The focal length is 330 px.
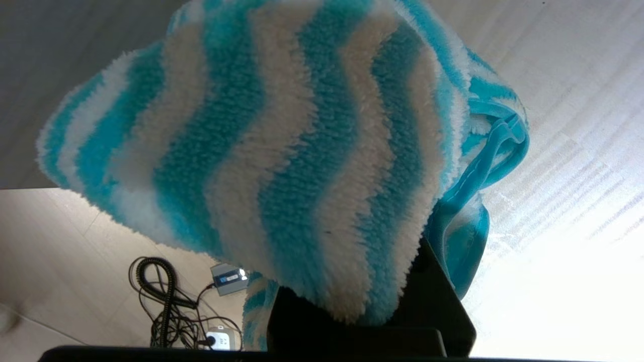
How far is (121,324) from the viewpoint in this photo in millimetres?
1127

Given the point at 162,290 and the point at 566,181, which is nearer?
the point at 566,181

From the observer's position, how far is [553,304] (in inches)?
7.43

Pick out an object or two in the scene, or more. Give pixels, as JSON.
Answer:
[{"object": "cloth", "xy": [281, 151]}]

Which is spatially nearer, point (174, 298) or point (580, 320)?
point (580, 320)

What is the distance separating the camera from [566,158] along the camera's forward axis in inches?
7.26

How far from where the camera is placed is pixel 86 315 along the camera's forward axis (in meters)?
1.174

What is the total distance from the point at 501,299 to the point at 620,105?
0.414ft

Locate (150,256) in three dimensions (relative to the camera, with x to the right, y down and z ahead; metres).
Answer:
(-0.562, 0.230, 1.058)

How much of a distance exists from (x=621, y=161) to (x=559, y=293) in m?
0.081

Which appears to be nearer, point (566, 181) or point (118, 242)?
point (566, 181)

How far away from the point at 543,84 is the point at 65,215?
4.715 feet

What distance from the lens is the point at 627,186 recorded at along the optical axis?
0.584ft

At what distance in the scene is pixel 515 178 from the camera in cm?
19.1

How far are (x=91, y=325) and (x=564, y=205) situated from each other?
1.472 meters

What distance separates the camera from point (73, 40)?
13.0 cm

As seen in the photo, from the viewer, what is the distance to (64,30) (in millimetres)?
125

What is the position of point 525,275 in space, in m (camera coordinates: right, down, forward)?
(0.119, 0.053, 0.192)
